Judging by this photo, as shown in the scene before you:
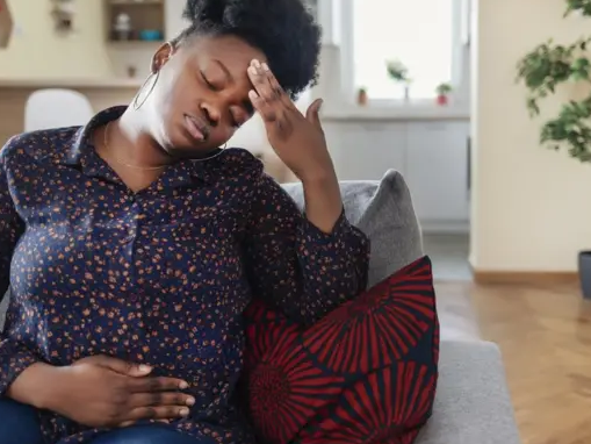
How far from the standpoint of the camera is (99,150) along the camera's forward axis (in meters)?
1.21

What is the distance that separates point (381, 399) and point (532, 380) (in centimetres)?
201

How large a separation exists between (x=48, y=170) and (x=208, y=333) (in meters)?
0.32

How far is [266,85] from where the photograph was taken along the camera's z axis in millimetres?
1143

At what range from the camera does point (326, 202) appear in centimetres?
118

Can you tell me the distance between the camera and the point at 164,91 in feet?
3.90

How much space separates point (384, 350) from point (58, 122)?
3.12 m

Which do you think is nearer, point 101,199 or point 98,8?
point 101,199

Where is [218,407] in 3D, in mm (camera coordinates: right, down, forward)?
(-99, 240, 1118)

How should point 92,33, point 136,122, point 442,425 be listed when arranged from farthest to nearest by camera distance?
point 92,33 > point 136,122 > point 442,425

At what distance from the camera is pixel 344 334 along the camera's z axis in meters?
1.13

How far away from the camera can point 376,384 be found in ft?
3.57

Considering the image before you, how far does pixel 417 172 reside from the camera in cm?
629

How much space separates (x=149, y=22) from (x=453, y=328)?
420cm

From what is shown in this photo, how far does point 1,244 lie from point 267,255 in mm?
369

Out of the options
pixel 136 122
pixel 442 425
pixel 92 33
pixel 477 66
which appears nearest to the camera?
pixel 442 425

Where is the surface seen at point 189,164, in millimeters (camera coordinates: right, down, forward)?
(-147, -80, 1196)

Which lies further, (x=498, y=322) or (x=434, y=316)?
(x=498, y=322)

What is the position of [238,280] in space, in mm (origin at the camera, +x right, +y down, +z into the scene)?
(-78, 80, 1180)

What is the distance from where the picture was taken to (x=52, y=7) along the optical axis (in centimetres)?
573

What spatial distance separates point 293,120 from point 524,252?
3559 millimetres

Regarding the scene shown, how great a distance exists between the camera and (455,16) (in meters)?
6.43
